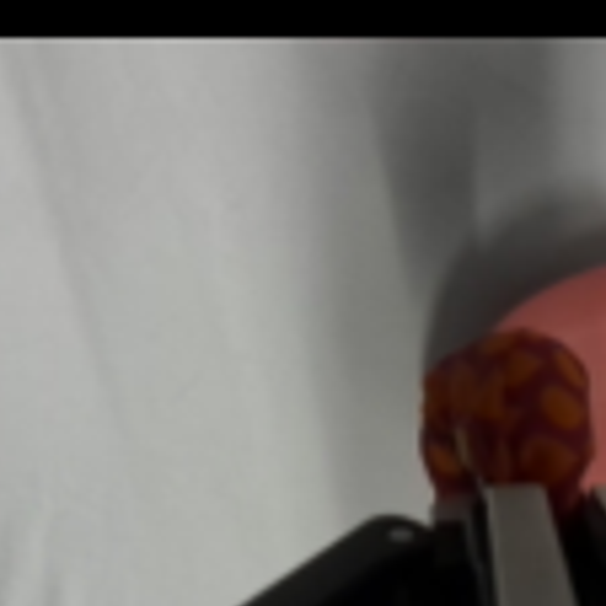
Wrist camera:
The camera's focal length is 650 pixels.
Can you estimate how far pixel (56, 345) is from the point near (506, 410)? around 0.286 metres
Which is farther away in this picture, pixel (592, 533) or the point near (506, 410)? the point near (506, 410)
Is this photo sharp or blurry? The photo is blurry, with soft edges and little fine detail.
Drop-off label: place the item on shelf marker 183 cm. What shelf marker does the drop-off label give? 183 cm
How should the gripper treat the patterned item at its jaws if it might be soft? Hold it gently, without squeezing hard
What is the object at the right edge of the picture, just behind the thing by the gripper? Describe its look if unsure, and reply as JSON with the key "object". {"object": "smooth pink rounded object, partly out of view"}
